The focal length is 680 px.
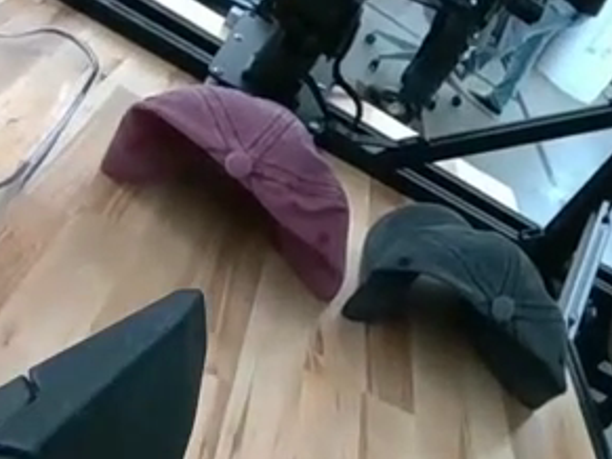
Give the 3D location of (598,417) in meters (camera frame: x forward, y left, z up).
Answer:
(0.604, -0.267, -0.172)

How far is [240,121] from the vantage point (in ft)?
1.505

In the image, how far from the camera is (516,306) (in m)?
0.482

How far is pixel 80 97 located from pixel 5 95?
5.9 cm

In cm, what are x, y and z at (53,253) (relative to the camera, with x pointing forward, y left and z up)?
(42.3, 15.0, -1.4)

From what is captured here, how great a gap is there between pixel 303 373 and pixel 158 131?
7.65 inches

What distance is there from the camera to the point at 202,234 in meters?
0.510

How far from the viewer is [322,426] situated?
42.8cm

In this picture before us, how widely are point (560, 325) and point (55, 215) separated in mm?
367

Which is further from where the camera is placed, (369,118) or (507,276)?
(369,118)

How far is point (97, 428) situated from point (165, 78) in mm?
620

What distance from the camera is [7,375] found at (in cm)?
34.9

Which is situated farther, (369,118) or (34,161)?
(369,118)

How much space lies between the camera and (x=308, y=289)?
525 millimetres

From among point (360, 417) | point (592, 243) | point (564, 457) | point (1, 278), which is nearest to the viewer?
point (1, 278)

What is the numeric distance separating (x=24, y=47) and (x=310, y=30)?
25.1 cm

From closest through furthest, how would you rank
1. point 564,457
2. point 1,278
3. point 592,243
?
1. point 1,278
2. point 564,457
3. point 592,243

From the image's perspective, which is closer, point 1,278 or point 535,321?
point 1,278

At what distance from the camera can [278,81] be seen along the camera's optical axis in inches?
26.84

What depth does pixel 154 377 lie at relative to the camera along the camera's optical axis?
0.087 meters

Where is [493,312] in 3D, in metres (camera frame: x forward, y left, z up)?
(0.471, -0.132, -0.058)

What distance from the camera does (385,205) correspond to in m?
0.709

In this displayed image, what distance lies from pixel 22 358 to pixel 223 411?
0.367ft
